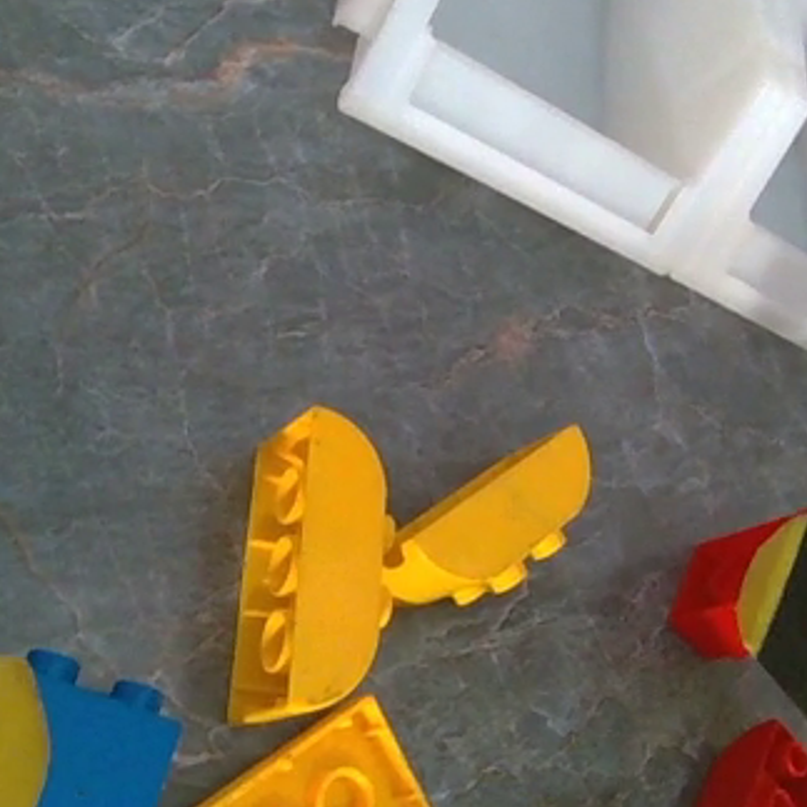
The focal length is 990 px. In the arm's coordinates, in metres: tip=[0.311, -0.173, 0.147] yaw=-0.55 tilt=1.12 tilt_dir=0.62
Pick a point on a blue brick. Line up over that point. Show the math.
Blue brick: at (96, 773)
Spot straight below the gripper: (137, 788)
Gap right in the picture ≈ -0.007 m
Gap up in the picture ≈ 0.002 m
Picture right, in the arm's axes = (cos(yaw), sin(yaw)) = (cos(-0.55), sin(-0.55)) = (0.853, -0.523)
Picture up, in the arm's axes = (-sin(yaw), cos(yaw)) = (0.523, 0.853)
Move = gap right × picture right + gap up × picture up = -0.007 × (0.853, -0.523) + 0.002 × (0.523, 0.853) = (-0.005, 0.005) m
Target = tip + move = (0.311, -0.173) + (-0.005, 0.005) = (0.306, -0.168) m
Distance to move = √((-0.005)² + 0.005²) = 0.007 m
Lined up already (within 0.02 m)? 0.007 < 0.02, so yes
